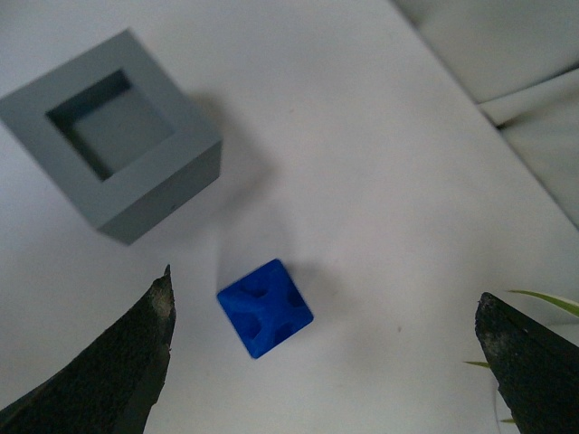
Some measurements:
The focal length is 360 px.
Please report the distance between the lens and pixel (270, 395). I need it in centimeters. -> Approximately 27.8cm
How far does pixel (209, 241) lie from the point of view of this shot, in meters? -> Approximately 0.291m
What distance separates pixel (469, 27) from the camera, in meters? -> Approximately 0.328m
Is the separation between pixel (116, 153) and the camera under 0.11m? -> No
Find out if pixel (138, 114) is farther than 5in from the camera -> Yes
